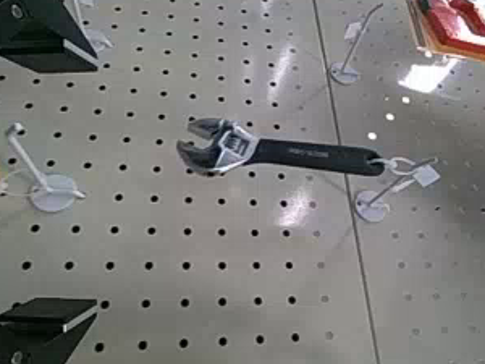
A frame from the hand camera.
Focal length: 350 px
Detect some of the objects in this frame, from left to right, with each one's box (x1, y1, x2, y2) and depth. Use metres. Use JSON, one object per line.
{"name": "metal pegboard hook", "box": [5, 123, 86, 212], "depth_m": 0.278}
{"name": "black adjustable wrench", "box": [176, 118, 385, 176], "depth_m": 0.228}
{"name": "metal pegboard hook", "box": [330, 3, 383, 86], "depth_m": 0.418}
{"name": "metal pegboard hook", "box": [354, 157, 438, 222], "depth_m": 0.342}

